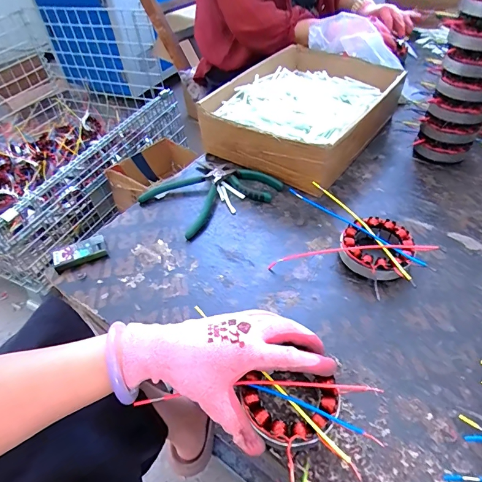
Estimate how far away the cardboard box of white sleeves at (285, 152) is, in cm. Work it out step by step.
Endpoints: (204, 97), (356, 158)
Physical span ≈ 29.2 cm
Span in pixels = √((356 − 204)² + (158 − 97)²) = 164 px
Focal length ≈ 350 px
Distance from the camera = focal length × physical span ÷ span in pixels = 350 × 29.2 ÷ 164 = 62.3 cm
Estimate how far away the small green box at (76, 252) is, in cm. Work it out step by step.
Endpoints: (52, 263), (106, 244)
Physical span ≈ 7.6 cm
Span in pixels = √((106 − 52)² + (263 − 244)²) = 57 px
Distance from the camera = focal length × physical span ÷ span in pixels = 350 × 7.6 ÷ 57 = 46.7 cm
